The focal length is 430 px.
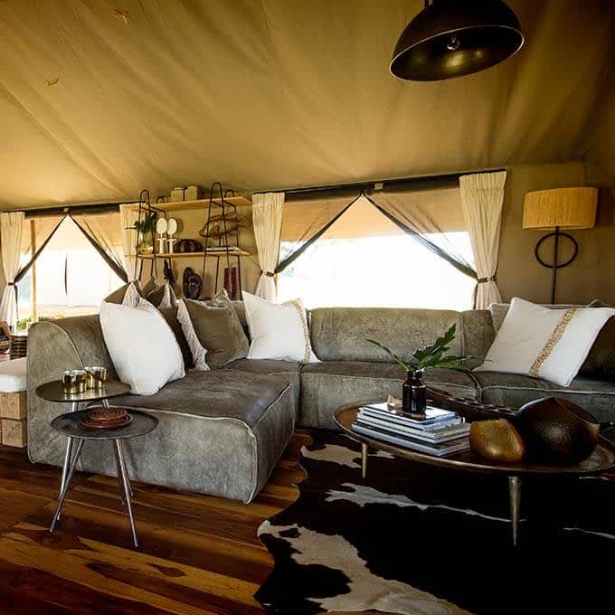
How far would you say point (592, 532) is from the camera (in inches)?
68.0

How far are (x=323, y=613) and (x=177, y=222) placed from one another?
4409 millimetres

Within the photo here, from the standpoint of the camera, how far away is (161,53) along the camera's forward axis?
321 centimetres

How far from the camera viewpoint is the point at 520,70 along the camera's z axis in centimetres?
286

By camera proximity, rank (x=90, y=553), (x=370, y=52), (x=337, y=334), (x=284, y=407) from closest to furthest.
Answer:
(x=90, y=553) → (x=284, y=407) → (x=370, y=52) → (x=337, y=334)

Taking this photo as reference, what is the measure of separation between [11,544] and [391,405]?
1.56m

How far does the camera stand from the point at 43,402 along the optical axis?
2.21m

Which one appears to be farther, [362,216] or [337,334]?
[362,216]

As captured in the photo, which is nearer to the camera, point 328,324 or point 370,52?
point 370,52

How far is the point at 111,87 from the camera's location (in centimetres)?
363

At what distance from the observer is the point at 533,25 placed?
254cm

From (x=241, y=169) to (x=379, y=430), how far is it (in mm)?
3360

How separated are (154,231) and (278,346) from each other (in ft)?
8.18

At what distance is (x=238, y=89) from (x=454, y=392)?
2.76 m

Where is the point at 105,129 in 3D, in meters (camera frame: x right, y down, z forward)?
(-1.94, -1.70, 4.16)

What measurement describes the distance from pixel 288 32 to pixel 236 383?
2.29 m

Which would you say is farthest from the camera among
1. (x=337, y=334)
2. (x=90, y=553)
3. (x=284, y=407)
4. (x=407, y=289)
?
(x=407, y=289)

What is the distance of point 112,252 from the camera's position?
528 centimetres

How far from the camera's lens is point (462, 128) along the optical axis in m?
3.49

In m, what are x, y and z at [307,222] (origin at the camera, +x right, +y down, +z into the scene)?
(0.00, -0.87, 4.48)

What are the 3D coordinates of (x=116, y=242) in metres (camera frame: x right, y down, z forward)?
(-2.31, -0.78, 5.25)

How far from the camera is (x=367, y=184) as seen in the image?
14.0 feet
